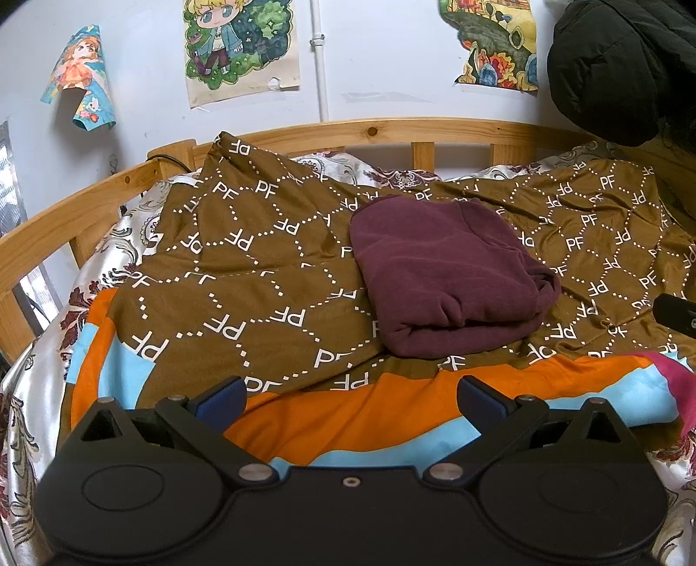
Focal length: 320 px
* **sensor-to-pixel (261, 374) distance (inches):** 10.0
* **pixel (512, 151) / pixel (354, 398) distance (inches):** 26.8
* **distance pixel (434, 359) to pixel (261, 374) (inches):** 6.1
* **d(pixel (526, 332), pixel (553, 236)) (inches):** 9.9
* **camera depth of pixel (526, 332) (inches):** 11.9
